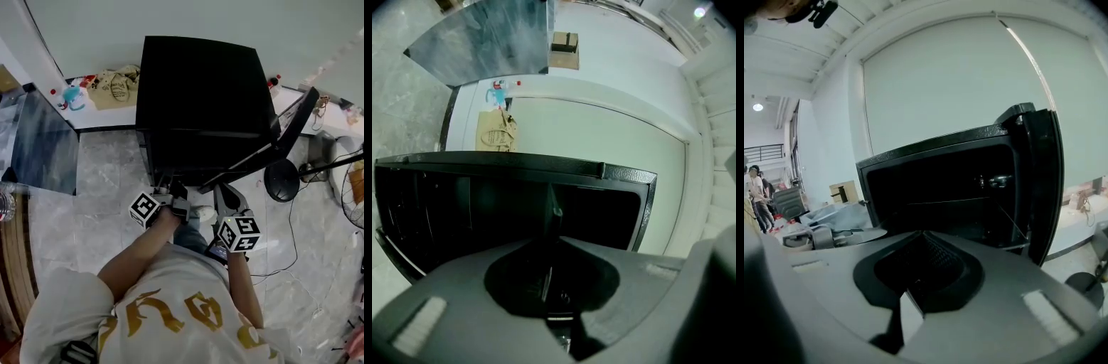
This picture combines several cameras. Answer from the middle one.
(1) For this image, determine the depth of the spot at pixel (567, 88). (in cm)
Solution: 66.0cm.
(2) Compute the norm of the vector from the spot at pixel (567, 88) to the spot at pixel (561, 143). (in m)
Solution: 0.431m.
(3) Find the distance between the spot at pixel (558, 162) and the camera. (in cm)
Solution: 12.7cm.
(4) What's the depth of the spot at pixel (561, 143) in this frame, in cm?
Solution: 75.7cm.
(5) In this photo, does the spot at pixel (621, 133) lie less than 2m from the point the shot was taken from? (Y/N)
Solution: Y.
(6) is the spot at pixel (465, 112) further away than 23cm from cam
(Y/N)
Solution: Y.
